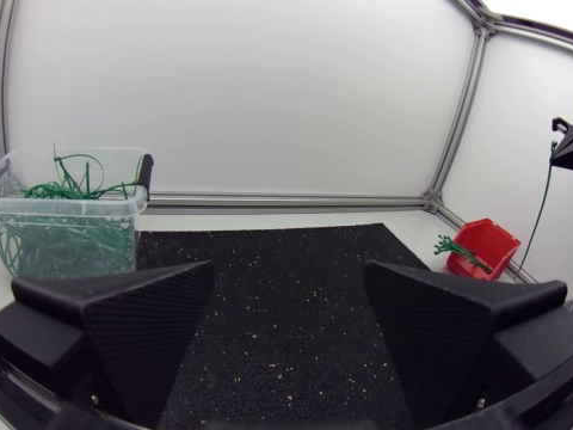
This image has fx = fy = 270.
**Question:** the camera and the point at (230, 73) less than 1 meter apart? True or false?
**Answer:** true

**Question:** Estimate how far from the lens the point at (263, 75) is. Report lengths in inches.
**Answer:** The point at (263, 75) sits about 21 inches away.

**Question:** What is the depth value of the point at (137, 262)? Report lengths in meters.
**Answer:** Around 0.39 meters.

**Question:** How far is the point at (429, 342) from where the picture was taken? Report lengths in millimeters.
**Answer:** 67 millimeters, roughly.

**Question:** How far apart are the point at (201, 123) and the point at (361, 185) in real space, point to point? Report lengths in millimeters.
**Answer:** It comes to 502 millimeters.

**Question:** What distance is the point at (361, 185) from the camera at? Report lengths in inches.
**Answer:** I'd estimate 32 inches.

